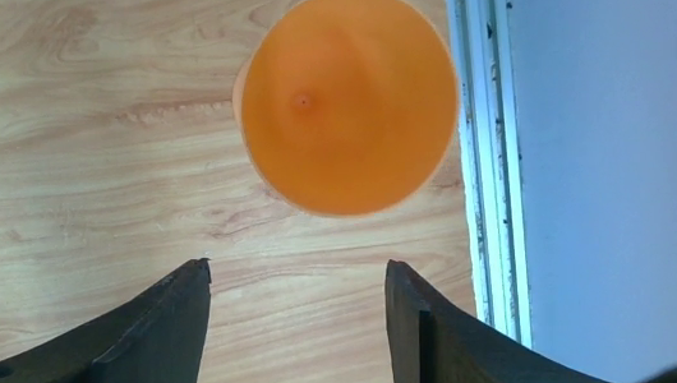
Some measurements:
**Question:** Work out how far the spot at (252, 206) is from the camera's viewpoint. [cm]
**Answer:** Approximately 36.6 cm.

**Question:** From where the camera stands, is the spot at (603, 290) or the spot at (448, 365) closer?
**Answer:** The spot at (448, 365), by the look of it.

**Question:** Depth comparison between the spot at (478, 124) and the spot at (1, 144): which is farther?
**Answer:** I'd go with the spot at (478, 124).

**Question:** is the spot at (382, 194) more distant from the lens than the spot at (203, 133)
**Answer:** No.

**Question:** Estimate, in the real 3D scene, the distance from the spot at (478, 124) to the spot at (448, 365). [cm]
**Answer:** Somewhere around 34.5 cm.

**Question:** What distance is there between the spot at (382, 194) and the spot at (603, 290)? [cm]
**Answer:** Just about 25.1 cm.

